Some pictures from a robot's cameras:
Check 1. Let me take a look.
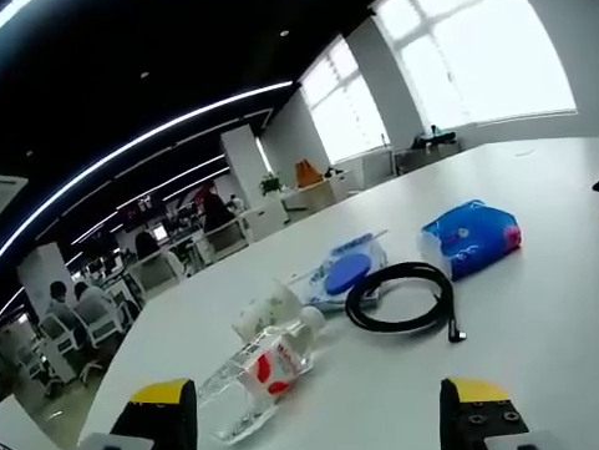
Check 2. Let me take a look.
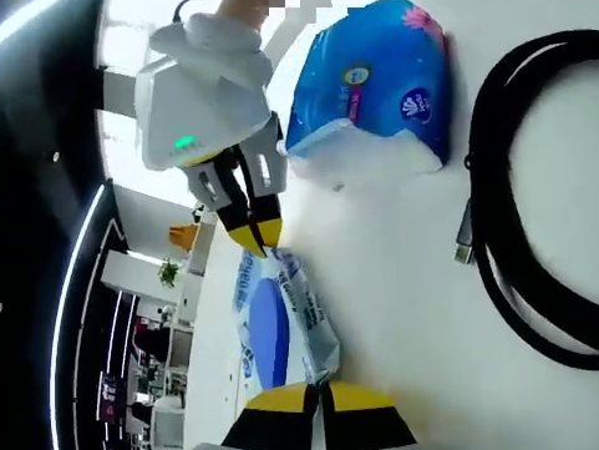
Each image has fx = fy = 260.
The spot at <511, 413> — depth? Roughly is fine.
5 centimetres
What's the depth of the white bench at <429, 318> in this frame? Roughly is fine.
9 centimetres
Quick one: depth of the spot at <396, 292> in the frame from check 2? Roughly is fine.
12 centimetres
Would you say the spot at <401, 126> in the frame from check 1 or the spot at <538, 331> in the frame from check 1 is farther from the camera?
The spot at <401, 126> in the frame from check 1
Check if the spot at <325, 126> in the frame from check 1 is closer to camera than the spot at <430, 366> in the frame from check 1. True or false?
False
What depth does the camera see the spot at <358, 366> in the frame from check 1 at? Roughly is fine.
23 centimetres
